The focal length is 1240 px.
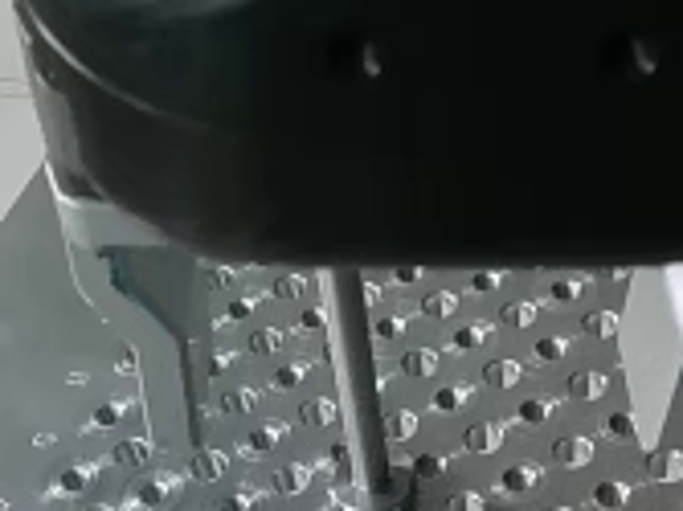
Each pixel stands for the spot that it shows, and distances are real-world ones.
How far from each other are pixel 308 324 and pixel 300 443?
4.1cm

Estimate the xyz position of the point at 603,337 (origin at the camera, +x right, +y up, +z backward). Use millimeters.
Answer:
(63, -20, -297)

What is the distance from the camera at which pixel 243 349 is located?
30.9 centimetres

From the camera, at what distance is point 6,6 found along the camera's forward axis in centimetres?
157.2

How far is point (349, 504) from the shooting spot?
10.47 inches

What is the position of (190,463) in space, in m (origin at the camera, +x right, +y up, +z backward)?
(-0.035, -0.048, -0.284)

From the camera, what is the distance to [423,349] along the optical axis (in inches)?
11.88

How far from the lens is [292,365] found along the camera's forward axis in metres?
0.304

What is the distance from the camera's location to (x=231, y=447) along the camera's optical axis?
0.286 metres

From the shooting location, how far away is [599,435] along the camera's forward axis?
0.276 m

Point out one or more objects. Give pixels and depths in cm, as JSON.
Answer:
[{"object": "post", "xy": [361, 386], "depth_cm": 24.3}]

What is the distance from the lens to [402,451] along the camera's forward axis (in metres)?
0.279
